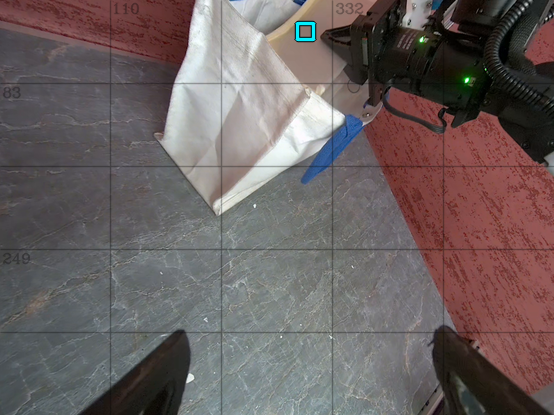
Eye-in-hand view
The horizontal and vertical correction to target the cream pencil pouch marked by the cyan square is 0.4 inches to the left and 5.2 inches up.
